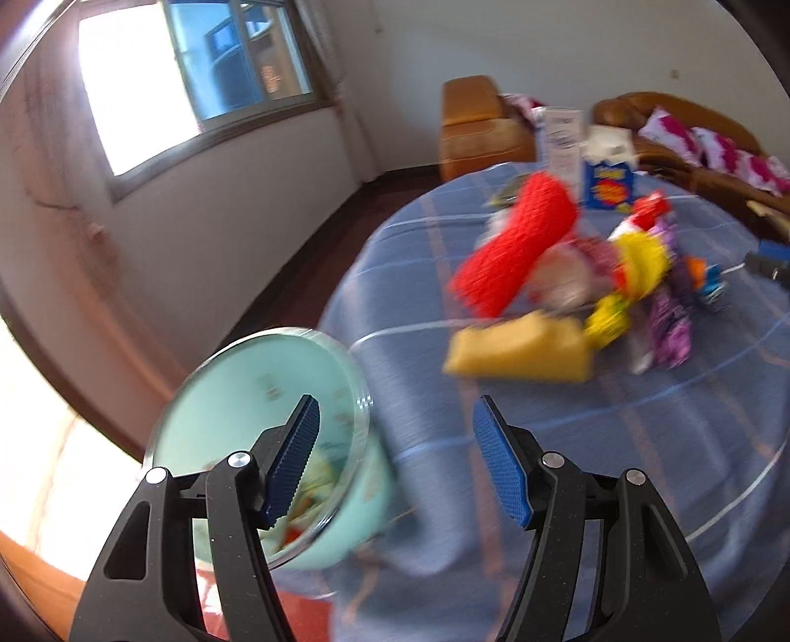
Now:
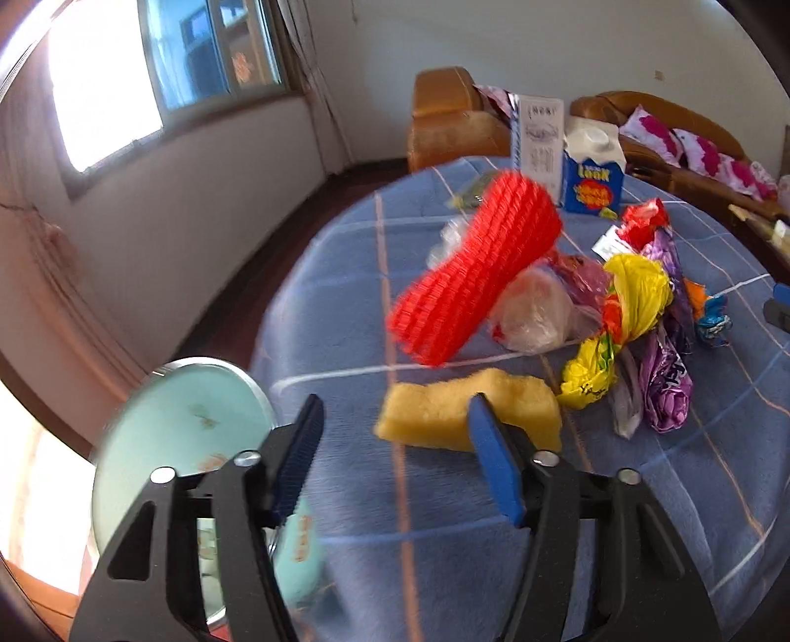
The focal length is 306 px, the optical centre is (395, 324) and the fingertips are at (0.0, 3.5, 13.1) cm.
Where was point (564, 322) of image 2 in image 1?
[585, 288]
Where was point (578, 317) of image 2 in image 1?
[596, 284]
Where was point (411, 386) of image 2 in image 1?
[472, 331]
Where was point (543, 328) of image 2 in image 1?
[568, 292]
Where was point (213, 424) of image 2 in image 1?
[277, 395]
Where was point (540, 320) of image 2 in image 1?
[565, 286]
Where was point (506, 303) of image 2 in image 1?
[540, 273]
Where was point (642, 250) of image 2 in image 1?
[647, 232]
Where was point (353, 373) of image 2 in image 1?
[422, 326]
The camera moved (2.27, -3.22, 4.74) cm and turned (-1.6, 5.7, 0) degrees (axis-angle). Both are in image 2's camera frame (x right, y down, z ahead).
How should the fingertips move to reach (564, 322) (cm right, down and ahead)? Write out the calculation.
Same point in image 1: (585, 288)
Lens distortion: too large to triangulate
Depth ≈ 14.6 cm
Right of the camera ≈ 9.1 cm
Down from the camera ≈ -0.1 cm
From the fingertips = (right, down, depth) - fingertips = (9.1, -0.1, 14.6) - (0.0, 3.5, 13.1) = (9.1, -3.6, 1.5) cm
Between the fingers? no
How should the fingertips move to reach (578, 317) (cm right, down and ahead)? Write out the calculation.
Same point in image 1: (596, 284)
Lens distortion: too large to triangulate
Depth ≈ 15.7 cm
Right of the camera ≈ 10.8 cm
Down from the camera ≈ -0.4 cm
From the fingertips = (right, down, depth) - fingertips = (10.8, -0.4, 15.7) - (0.0, 3.5, 13.1) = (10.8, -3.9, 2.6) cm
Between the fingers? no
